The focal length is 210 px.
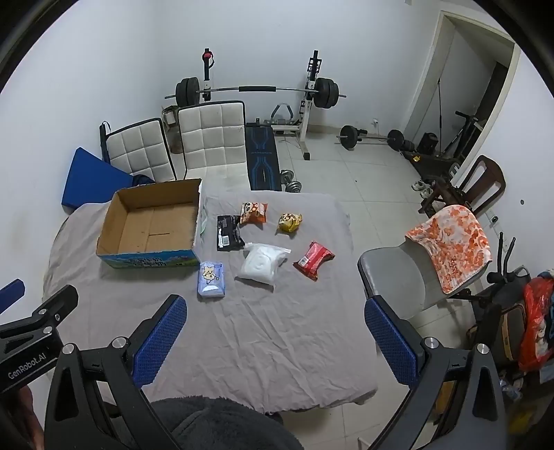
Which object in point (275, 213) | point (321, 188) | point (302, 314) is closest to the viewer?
point (302, 314)

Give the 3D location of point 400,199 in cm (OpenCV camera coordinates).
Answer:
(129.6, -36.9, 192.3)

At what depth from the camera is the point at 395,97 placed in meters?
1.990

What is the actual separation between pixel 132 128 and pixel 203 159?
51.7 centimetres

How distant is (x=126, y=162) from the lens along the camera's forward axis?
40.38 inches

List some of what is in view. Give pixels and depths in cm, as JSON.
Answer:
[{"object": "orange towel", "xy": [450, 242], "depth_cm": 78.2}]

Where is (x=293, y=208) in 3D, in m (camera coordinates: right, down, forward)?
(0.065, -0.096, 0.749)

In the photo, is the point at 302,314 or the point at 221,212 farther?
the point at 221,212

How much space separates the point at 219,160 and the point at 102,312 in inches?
43.88

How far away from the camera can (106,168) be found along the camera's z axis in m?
0.849

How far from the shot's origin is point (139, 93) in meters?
1.161

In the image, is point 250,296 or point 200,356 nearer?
point 200,356

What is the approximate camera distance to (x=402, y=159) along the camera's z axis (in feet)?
7.836

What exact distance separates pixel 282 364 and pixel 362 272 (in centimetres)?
66.8

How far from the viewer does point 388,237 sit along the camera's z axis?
1.633 metres

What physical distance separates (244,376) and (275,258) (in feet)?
1.108

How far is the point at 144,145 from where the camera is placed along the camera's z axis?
1008 mm

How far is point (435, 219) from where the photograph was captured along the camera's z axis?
2.798 feet
